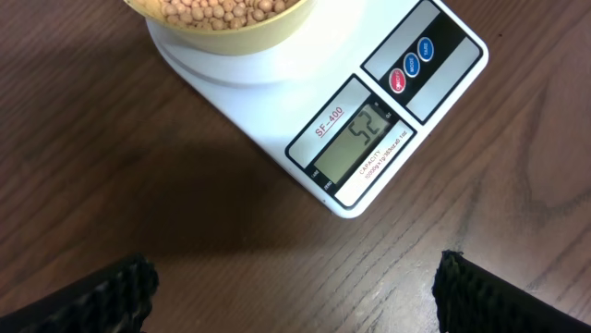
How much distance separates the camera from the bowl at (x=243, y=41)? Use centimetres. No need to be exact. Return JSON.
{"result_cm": 15}
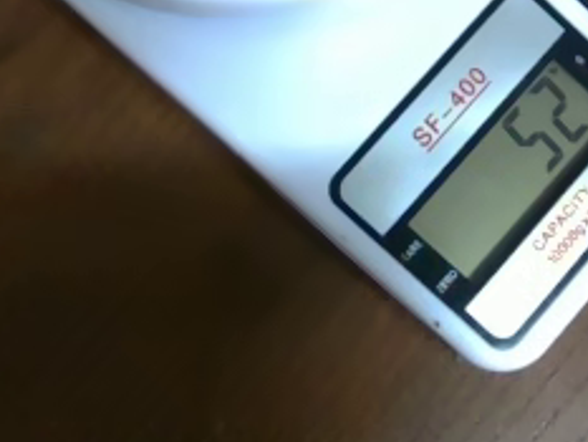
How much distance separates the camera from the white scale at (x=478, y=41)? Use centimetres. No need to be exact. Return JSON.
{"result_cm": 19}
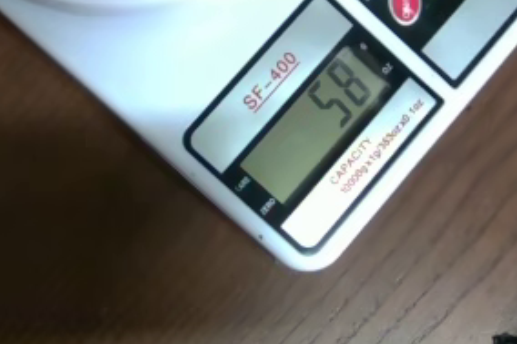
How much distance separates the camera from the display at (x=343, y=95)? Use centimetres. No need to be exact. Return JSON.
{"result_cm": 19}
